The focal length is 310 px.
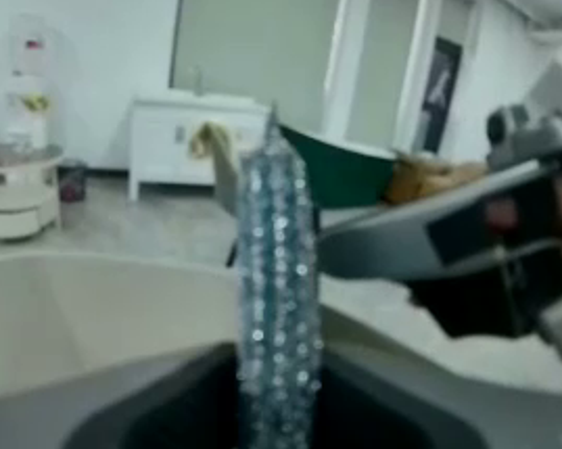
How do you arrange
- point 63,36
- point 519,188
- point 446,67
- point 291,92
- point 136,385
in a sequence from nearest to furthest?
point 136,385, point 519,188, point 63,36, point 291,92, point 446,67

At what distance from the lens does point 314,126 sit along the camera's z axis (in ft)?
10.307

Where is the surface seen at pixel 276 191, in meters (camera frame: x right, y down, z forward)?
(-0.001, -0.010, 0.092)

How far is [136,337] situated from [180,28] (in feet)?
9.354

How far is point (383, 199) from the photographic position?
3.120 m

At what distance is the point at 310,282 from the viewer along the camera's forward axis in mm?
93

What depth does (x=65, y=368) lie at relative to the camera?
0.460ft

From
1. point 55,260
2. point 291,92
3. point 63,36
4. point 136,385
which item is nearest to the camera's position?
point 136,385

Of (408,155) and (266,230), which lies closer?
(266,230)

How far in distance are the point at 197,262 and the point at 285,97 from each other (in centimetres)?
195.4

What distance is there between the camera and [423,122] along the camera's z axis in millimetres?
3777

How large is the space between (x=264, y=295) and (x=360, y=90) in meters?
3.426

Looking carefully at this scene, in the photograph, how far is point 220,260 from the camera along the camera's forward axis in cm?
174.2

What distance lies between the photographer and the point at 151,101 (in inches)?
79.22

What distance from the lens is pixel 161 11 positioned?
6.988 ft

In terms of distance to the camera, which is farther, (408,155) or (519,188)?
(408,155)

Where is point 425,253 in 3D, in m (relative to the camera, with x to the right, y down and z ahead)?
(0.057, 0.012, 0.120)

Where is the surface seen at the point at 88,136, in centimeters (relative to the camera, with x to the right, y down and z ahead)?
(-164.2, -72.4, 234.2)

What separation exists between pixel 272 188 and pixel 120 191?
8.612 ft

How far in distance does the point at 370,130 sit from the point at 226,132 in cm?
272.7

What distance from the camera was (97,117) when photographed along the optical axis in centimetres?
230.4

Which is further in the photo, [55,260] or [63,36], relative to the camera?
[63,36]

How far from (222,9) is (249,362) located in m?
2.991
